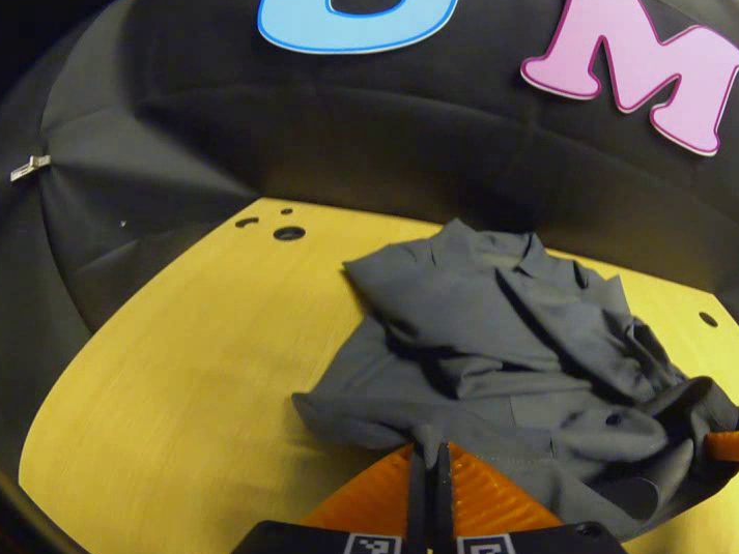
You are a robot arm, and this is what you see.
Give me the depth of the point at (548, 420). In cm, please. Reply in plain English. The point at (548, 420) sits 25 cm from the camera.
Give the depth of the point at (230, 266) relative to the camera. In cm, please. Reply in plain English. The point at (230, 266) appears at a camera distance of 47 cm.
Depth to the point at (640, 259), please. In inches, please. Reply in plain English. The point at (640, 259) has a depth from the camera of 19 in.
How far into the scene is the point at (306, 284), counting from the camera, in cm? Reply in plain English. Seen from the camera, the point at (306, 284) lies at a depth of 44 cm.
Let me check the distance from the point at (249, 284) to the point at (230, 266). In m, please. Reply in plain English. The point at (230, 266) lies at a distance from the point at (249, 284) of about 0.07 m.
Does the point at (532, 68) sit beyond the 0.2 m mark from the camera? Yes.
